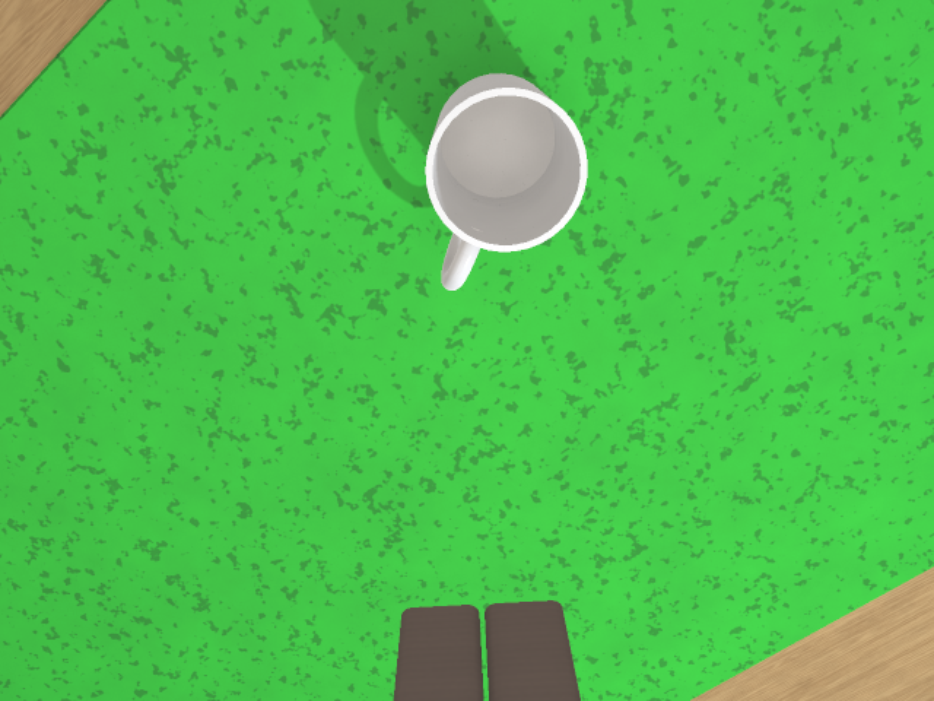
Question: For alignment with the mug seen at [502, 170], what lateral step should the arm take in meters?
Answer: My estimate is 0.024 m to the right.

Question: Aligning with the spot at [785, 57]. Lateral correction? Vertical correction in meters?
Answer: Move 0.174 m to the right and 0.074 m up to align with the spot at [785, 57].

Question: Let me know the depth of the mug seen at [502, 170]. In meters, please.
Answer: It's 0.416 m away.

Question: Quick one: is the spot at [556, 257] leftward of the tool tip?
Answer: No.

Question: How much up or down, in end-effector terms, separates the jaws' aim from the mug seen at [502, 170] in meters?
Answer: Just 0.016 m up.

Question: pointing line of jaws within 0.034 m of the spot at [397, 317]
Answer: No.

Question: Depth reading at the spot at [556, 257] in meters?
Answer: 0.440 m, roughly.

Question: How far does the hand need to go straight ahead to be even with the spot at [397, 317] in meters?
Answer: 0.354 m.

